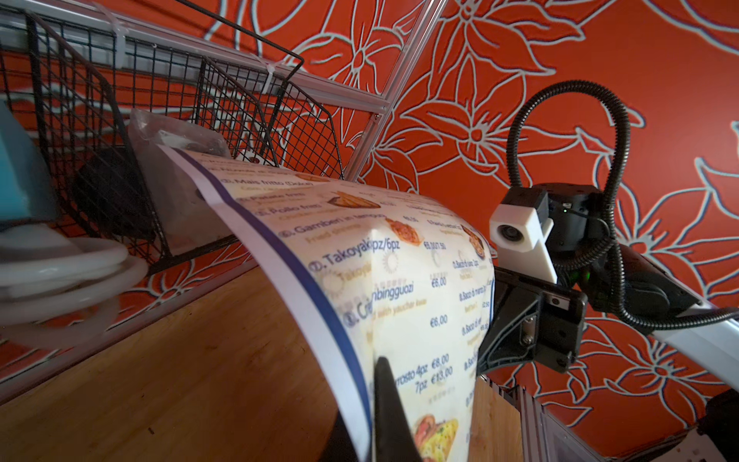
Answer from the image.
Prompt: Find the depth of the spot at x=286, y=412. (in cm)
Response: ~41.5 cm

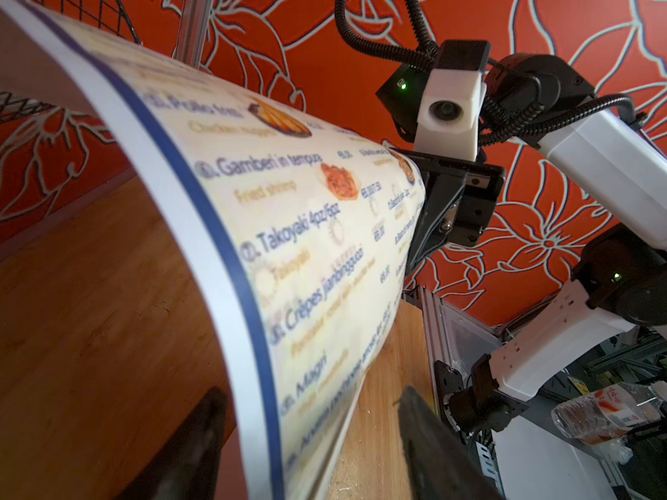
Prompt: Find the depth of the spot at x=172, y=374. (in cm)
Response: ~36.0 cm

